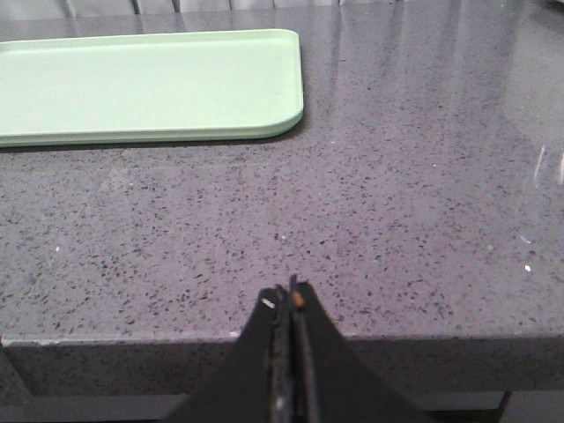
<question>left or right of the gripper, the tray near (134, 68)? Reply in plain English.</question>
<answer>The answer is left.</answer>
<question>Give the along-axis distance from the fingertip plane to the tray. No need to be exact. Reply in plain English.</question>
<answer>Roughly 0.36 m.</answer>
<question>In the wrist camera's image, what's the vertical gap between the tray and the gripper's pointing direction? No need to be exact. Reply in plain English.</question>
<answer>It's 0.04 m up.</answer>
